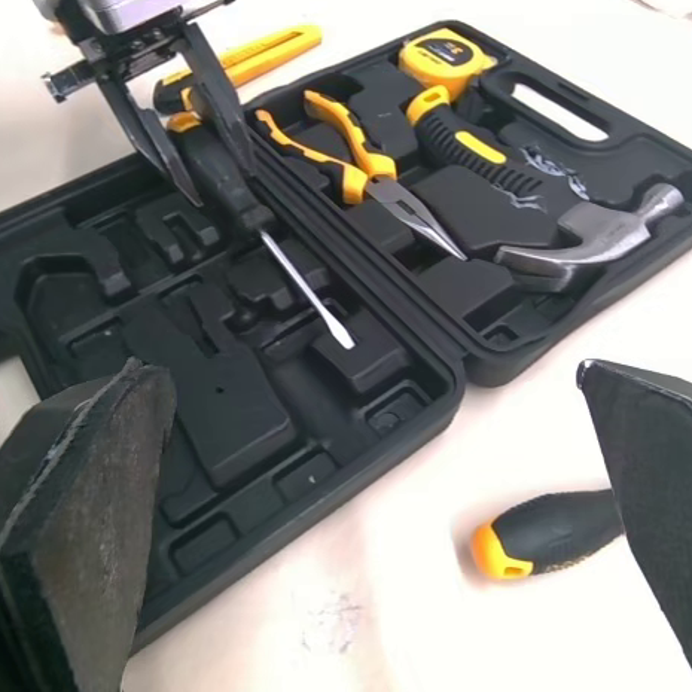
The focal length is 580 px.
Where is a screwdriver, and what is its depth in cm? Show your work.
Position in the image: (549, 532)
Edges: (536, 498), (554, 570)
Apparent span = sqrt((554 - 536)**2 + (570 - 498)**2) = 74 px
Actual span ~ 2.5 cm
Distance = focal length * actual span / apparent span = 580 * 2.5 / 74 = 19.6 cm
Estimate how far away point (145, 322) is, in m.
0.271
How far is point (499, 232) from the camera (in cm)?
28.6
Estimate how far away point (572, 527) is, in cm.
20.7
